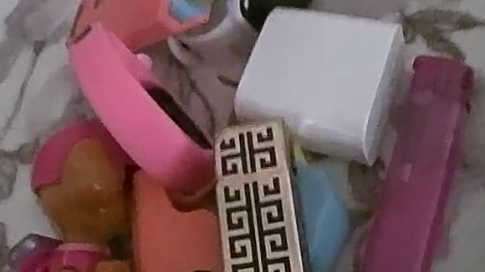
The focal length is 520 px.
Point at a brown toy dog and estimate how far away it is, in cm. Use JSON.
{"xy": [80, 224], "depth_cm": 15.3}
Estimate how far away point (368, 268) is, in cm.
14.0
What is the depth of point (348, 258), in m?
0.151
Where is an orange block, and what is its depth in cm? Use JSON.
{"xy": [168, 253], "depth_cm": 14.5}
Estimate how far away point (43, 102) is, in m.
0.213
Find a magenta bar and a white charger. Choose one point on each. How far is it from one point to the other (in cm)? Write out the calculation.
Magenta bar: pixel (419, 182), depth ≈ 14.5 cm
White charger: pixel (323, 86), depth ≈ 14.6 cm
Offset across the image ≈ 3.9 cm
Depth offset = 14.6 - 14.5 = 0.1 cm
Total distance = sqrt(offset across the image^2 + depth offset^2) = sqrt(3.9^2 + 0.1^2) = 3.9 cm
